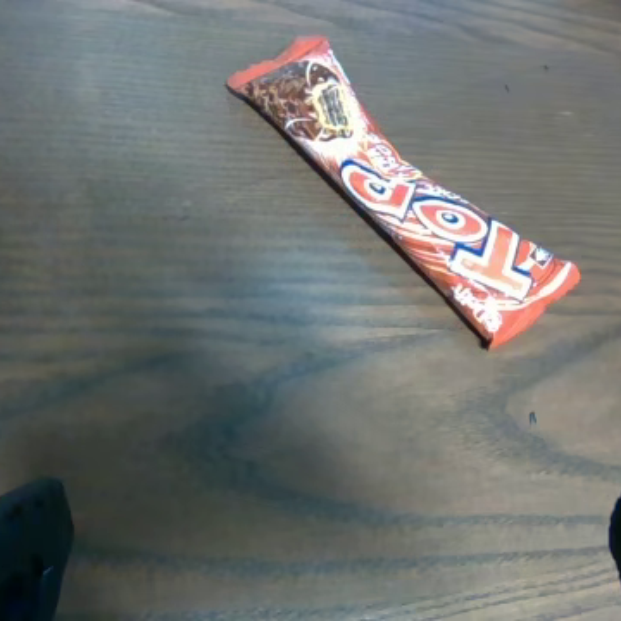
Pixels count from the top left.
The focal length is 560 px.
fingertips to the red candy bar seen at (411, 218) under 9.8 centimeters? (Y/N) N
